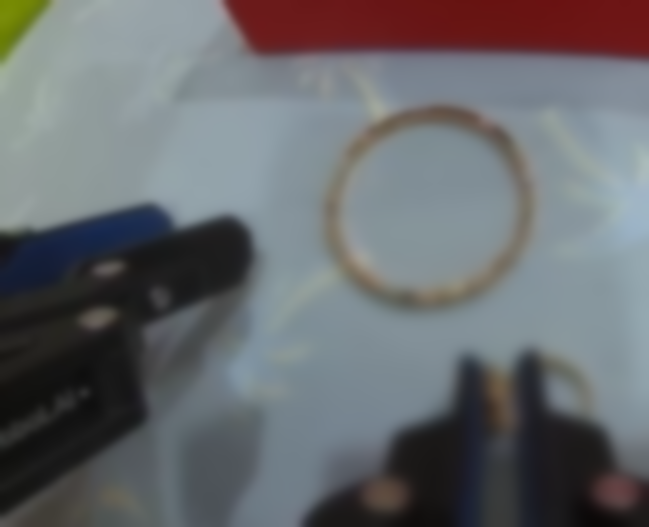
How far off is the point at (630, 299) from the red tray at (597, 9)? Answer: 0.080 m.
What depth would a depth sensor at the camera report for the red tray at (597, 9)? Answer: 0.142 m.
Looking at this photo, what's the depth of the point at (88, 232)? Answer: 0.165 m.
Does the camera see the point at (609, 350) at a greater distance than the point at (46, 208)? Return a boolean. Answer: False
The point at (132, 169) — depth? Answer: 0.223 m.
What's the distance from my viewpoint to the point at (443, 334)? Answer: 0.140 m.
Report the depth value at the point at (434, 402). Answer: 0.134 m.
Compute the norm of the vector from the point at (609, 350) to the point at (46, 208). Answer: 0.218 m.
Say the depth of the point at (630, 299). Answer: 0.124 m.
